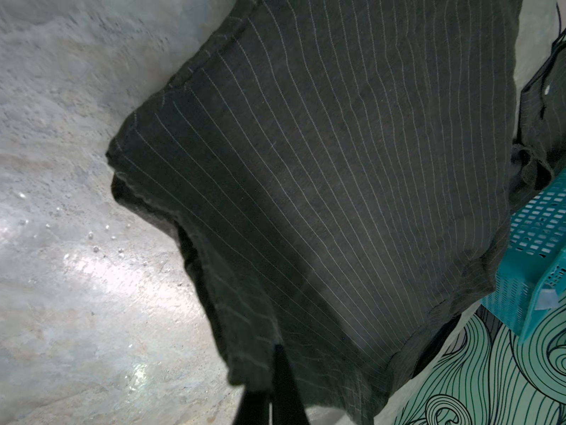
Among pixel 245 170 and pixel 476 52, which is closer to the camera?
pixel 245 170

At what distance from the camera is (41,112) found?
0.336ft

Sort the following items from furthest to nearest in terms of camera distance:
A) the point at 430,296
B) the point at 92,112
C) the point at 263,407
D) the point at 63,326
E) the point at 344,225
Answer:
the point at 430,296 > the point at 344,225 > the point at 63,326 > the point at 92,112 > the point at 263,407

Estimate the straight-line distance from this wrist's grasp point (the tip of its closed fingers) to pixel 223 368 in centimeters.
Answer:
17.4

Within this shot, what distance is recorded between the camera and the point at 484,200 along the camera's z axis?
0.35 meters

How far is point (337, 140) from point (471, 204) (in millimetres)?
270

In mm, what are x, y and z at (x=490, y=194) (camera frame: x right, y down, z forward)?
(286, -23, 350)

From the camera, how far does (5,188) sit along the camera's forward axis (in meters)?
0.10

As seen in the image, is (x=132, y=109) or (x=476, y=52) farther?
(x=476, y=52)

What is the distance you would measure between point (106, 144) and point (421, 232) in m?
0.34

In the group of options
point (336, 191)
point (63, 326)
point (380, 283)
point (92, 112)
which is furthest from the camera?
point (380, 283)

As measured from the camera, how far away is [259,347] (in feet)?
0.29

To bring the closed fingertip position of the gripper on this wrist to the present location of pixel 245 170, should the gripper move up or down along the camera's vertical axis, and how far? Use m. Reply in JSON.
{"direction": "up", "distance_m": 0.080}

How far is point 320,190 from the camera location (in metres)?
0.20

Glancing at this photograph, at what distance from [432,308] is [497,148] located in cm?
28.0

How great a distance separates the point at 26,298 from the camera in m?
0.12

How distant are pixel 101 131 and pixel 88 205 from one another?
38 millimetres

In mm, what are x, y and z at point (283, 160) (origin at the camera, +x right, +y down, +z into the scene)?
(-1, -35, 173)

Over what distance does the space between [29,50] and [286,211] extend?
16.0cm

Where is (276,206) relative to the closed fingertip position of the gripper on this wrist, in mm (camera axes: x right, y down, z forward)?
(2, -57, 93)

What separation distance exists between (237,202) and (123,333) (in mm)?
120

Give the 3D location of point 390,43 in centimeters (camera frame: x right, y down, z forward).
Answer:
(7.7, -11.4, 18.0)

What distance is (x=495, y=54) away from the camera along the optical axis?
0.24m

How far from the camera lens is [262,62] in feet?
0.46

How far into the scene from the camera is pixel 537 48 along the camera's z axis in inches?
13.16

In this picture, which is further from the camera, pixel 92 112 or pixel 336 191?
pixel 336 191

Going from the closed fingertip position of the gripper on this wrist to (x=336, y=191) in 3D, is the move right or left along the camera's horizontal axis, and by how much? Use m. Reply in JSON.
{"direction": "right", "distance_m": 0.053}
